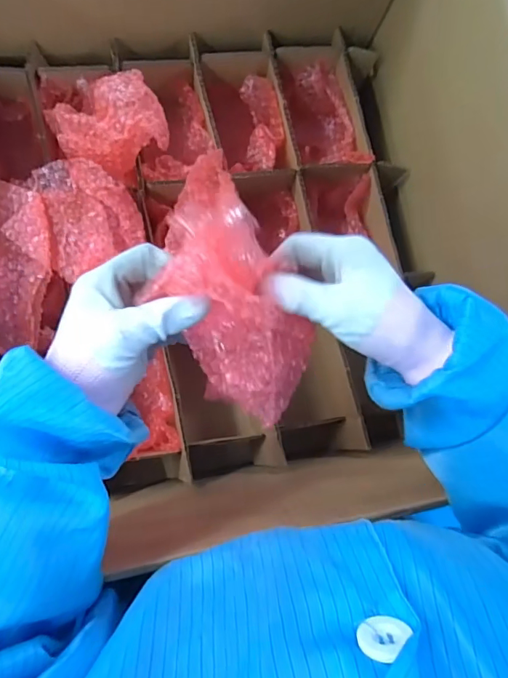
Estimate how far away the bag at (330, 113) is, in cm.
57.9
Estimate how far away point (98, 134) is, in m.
0.43
